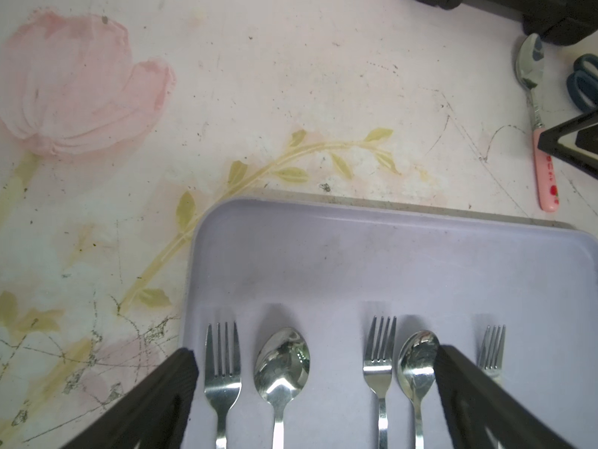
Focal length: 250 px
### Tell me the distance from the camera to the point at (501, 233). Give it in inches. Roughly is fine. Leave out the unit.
9

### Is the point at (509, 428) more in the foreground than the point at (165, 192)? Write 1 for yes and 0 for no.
1

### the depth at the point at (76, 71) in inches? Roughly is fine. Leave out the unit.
8

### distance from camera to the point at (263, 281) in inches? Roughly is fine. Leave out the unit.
8

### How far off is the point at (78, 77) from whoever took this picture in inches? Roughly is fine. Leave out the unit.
8

